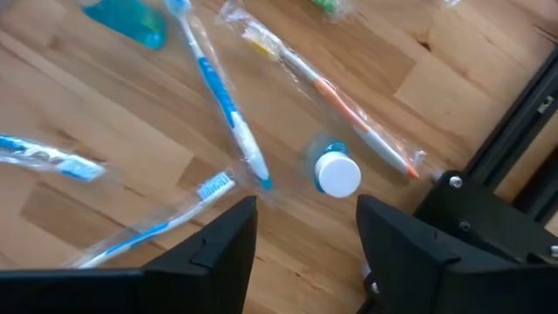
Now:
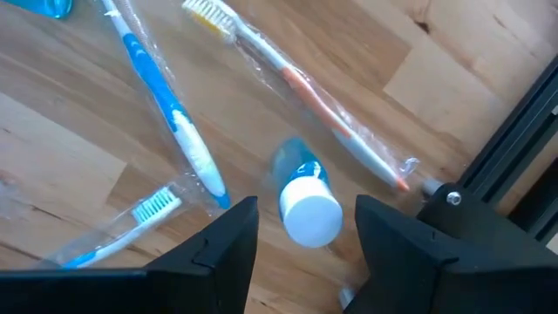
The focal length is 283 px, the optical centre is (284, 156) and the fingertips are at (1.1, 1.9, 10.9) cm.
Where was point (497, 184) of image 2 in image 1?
[494, 171]
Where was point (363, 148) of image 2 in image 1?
[378, 141]
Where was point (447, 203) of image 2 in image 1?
[450, 186]
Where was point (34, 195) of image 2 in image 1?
[125, 177]
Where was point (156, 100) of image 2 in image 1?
[220, 105]
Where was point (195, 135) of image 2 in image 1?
[247, 130]
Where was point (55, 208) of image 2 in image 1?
[140, 188]
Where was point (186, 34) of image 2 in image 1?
[243, 56]
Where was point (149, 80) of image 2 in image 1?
[216, 90]
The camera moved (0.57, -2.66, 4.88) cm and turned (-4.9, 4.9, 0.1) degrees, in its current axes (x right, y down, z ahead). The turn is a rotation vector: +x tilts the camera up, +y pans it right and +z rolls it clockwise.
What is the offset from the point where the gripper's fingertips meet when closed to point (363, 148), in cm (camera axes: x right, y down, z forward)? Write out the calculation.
In image 1: (378, 141)
Lens distortion: small
Without the rotation = (378, 141) rotated by (4.9, -4.9, -0.1) degrees = (352, 117)
Parallax in y = 117 - 148 = -31 px
Pixels from centre = 117 - 156 = -39 px
Depth = (focal length * move down - pixels from centre * move ahead) / parallax = (283 * (-2.66) - (-39) * 4.88) / (-31) = (-752.78 - (-190.32)) / (-31) = -562.46 / (-31) = 18.1 cm
Right of the camera = (x - centre x) * depth / focal length = (363 - 284) * 18.1 / 283 = 5.1 cm
Down from the camera = (y - centre y) * depth / focal length = (148 - 156) * 18.1 / 283 = -0.5 cm
From the fingertips = (right, down, depth) - fingertips = (5.1, -0.5, 18.1) - (1.1, 1.9, 10.9) = (4.0, -2.4, 7.2) cm
Would the fingertips close on that exact spot? no
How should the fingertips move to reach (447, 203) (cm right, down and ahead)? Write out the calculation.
In image 1: (450, 186)
Lens distortion: small
Without the rotation = (450, 186) rotated by (4.9, -4.9, -0.1) degrees = (418, 161)
Parallax in y = 161 - 203 = -42 px
Pixels from centre = 161 - 156 = 5 px
Depth = (focal length * move down - pixels from centre * move ahead) / parallax = (283 * (-2.66) - 5 * 4.88) / (-42) = (-752.78 - 24.4) / (-42) = -777.18 / (-42) = 18.5 cm
Right of the camera = (x - centre x) * depth / focal length = (447 - 284) * 18.5 / 283 = 10.7 cm
Down from the camera = (y - centre y) * depth / focal length = (203 - 156) * 18.5 / 283 = 3.1 cm
From the fingertips = (right, down, depth) - fingertips = (10.7, 3.1, 18.5) - (1.1, 1.9, 10.9) = (9.6, 1.2, 7.6) cm
Would the fingertips close on that exact spot? no
